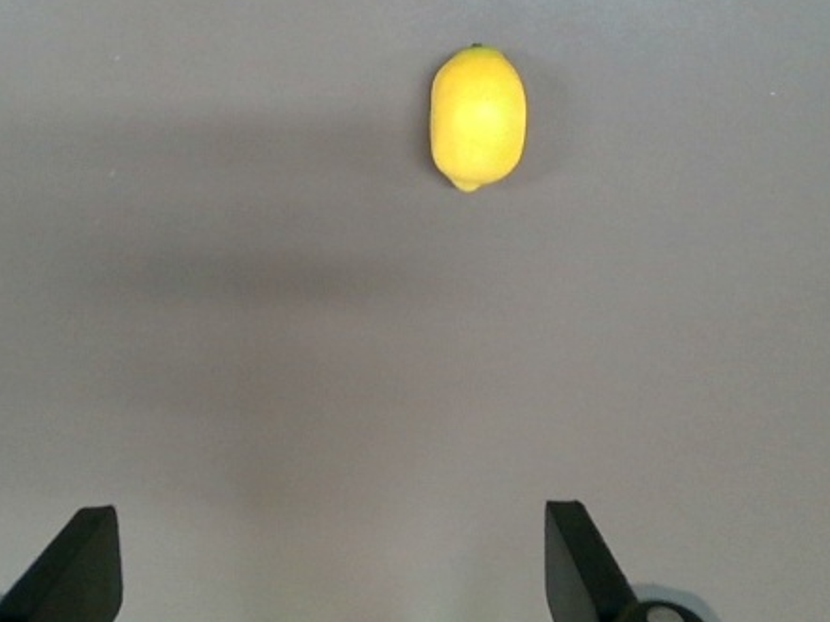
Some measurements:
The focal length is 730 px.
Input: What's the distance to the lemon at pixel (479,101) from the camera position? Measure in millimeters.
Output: Roughly 430 mm from the viewpoint.
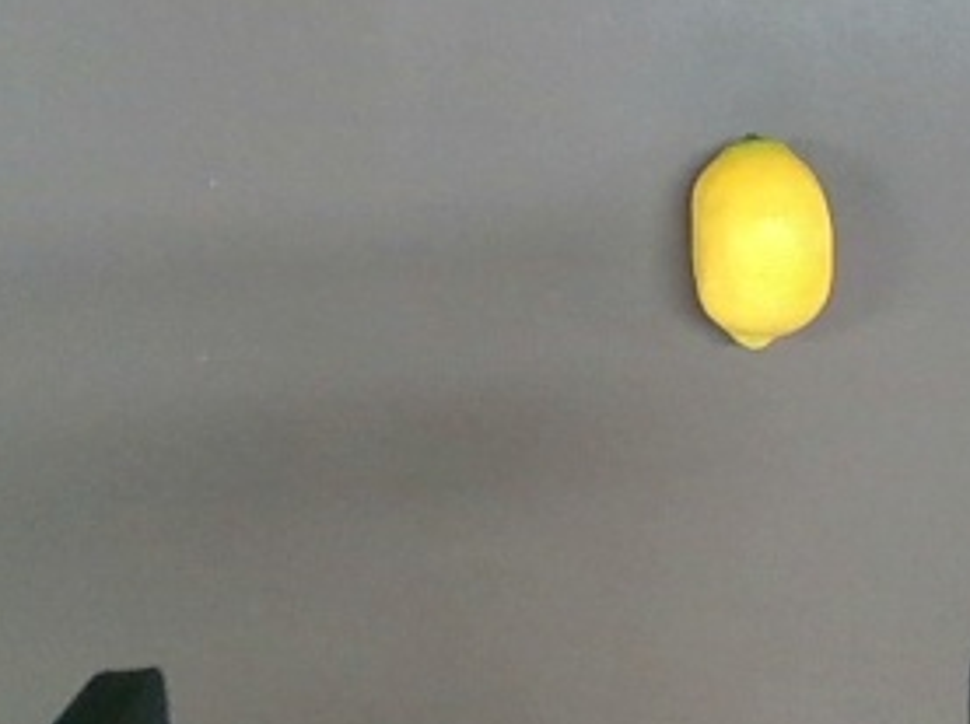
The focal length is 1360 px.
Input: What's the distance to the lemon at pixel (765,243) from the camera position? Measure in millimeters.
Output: Roughly 556 mm from the viewpoint.
